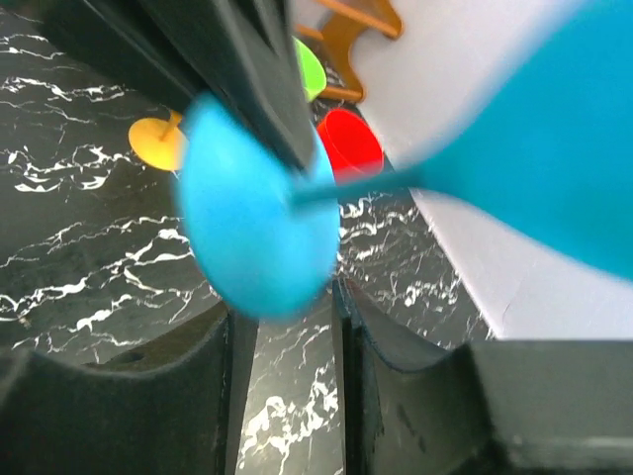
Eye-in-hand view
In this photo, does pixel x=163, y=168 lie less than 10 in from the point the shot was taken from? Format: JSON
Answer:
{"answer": false}
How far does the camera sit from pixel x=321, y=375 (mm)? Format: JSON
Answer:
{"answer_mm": 464}
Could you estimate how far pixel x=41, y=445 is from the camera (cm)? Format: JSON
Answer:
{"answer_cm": 3.6}
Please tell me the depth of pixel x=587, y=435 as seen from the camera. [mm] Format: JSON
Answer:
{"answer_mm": 29}
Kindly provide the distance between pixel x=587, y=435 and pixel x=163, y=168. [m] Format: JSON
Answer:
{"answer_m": 0.480}
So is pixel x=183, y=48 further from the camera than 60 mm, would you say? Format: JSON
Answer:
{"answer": true}
